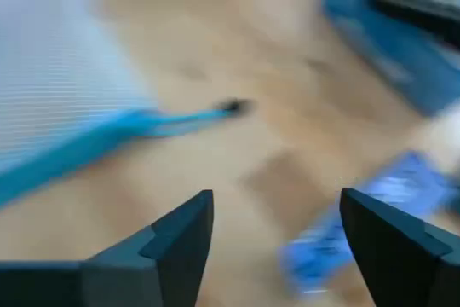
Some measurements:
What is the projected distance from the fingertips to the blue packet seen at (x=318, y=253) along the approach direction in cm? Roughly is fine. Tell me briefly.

4 cm more.

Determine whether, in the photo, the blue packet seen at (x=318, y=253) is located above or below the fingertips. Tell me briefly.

In the photo, the blue packet seen at (x=318, y=253) is below the fingertips.

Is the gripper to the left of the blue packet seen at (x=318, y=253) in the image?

Yes.

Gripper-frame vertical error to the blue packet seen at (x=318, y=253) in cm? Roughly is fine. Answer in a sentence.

The blue packet seen at (x=318, y=253) is 6 cm down.

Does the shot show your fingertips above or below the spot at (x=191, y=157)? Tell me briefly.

In the shot, the fingertips are below the spot at (x=191, y=157).

